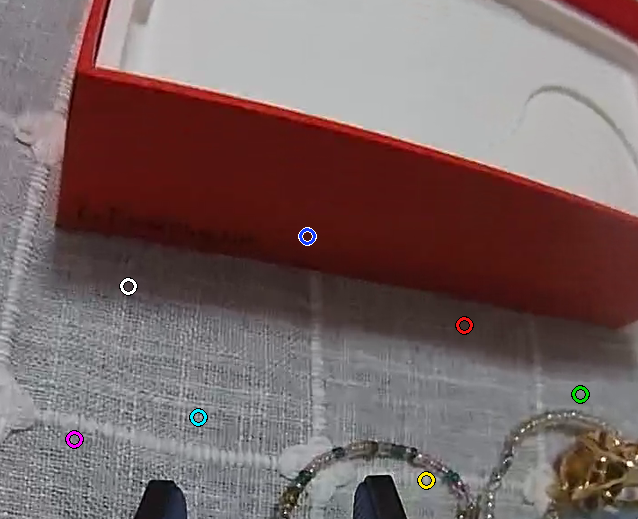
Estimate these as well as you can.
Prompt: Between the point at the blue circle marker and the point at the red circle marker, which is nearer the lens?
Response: point at the blue circle marker

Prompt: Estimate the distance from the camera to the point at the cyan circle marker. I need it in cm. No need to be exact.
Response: 14

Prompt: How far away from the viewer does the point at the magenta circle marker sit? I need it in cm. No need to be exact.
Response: 12

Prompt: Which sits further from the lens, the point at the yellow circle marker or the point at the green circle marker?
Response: point at the green circle marker

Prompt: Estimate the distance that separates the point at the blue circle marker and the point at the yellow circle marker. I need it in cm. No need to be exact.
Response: 7

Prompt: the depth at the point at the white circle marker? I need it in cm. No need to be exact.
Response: 14

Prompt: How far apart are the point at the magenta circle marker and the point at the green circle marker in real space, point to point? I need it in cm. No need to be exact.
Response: 14

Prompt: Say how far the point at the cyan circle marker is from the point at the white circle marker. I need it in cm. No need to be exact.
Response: 3

